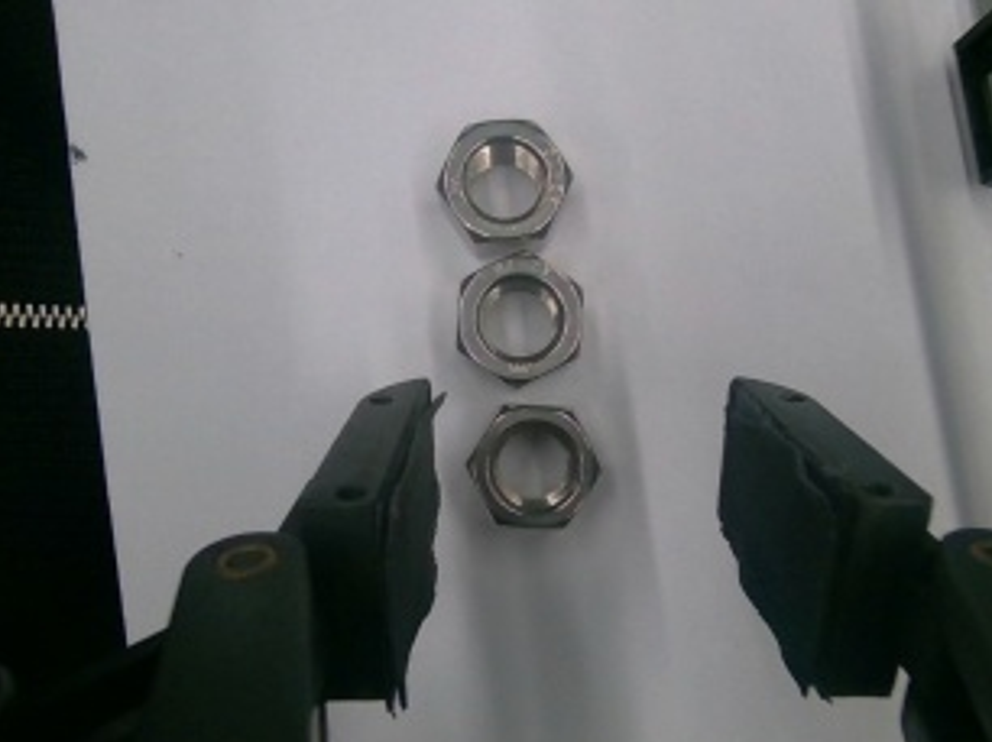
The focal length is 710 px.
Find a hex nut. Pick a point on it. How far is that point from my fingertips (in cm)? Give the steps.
Where the fingertips would meet: pixel (572, 442), depth ≈ 11.2 cm
Hex nut: pixel (517, 273), depth ≈ 12.0 cm
Forward = object depth - fingertip depth = 12.0 - 11.2 = 0.8 cm
Right of the fingertips ≈ -0.9 cm
Down from the fingertips ≈ -2.8 cm
Total distance = √(forward² + right² + down²) = √(0.8² + (-0.9)² + (-2.8)²) = 3.0 cm
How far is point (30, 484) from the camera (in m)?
0.153
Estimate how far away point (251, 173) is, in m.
0.131
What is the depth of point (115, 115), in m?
0.131
